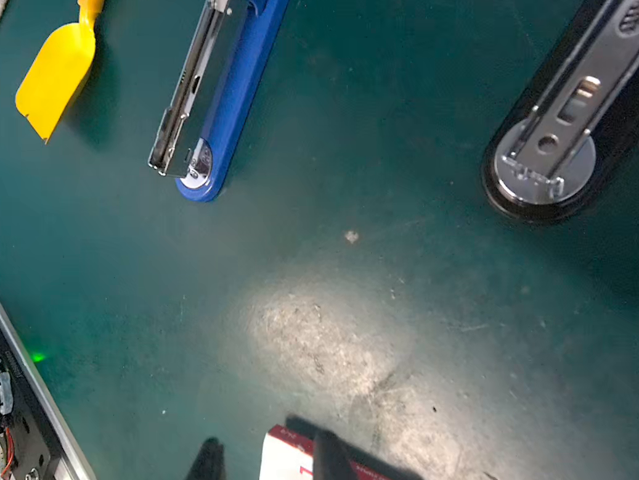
pixel x=3, y=460 observed depth ... 36.4 cm
pixel x=220, y=191 observed depth ... 23.6 cm
pixel x=188, y=231 observed depth ... 25.0 cm
pixel x=140, y=177 observed depth ... 27.2 cm
pixel x=345, y=23 observed depth ... 19.6 cm
pixel x=633, y=26 observed depth ... 12.7 cm
sensor-to-pixel x=385, y=188 distance ... 18.9 cm
